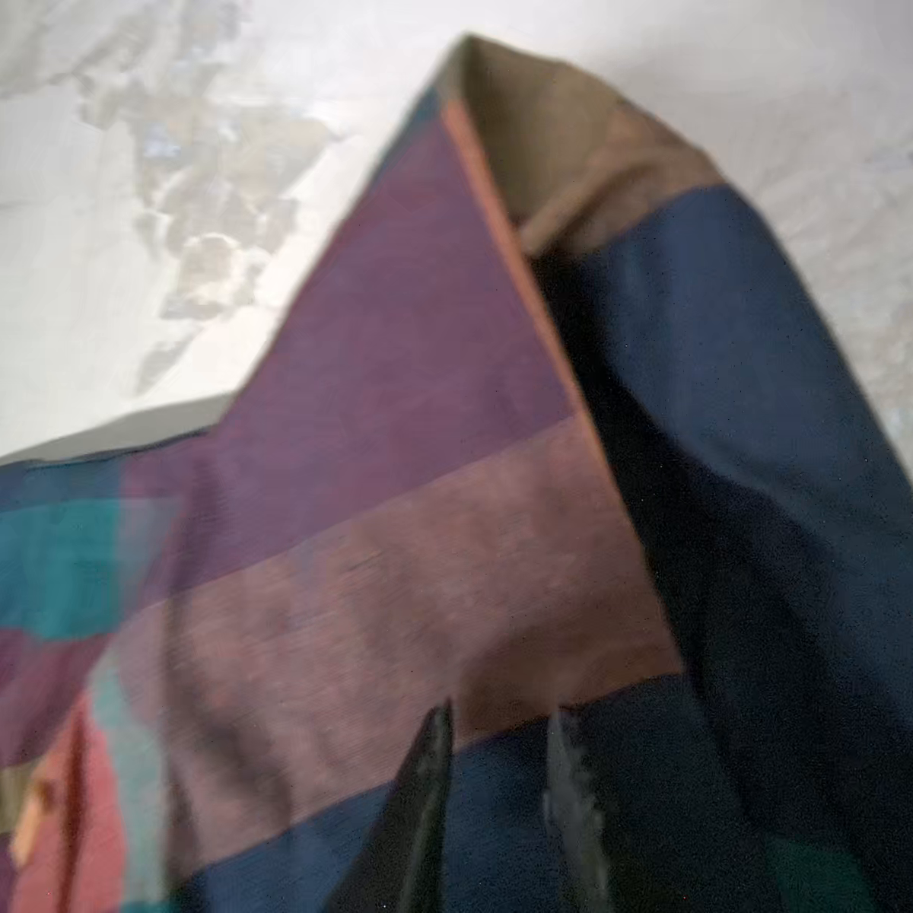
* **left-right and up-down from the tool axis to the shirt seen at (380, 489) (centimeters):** 2 left, 4 up
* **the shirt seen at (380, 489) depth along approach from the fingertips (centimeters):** 2
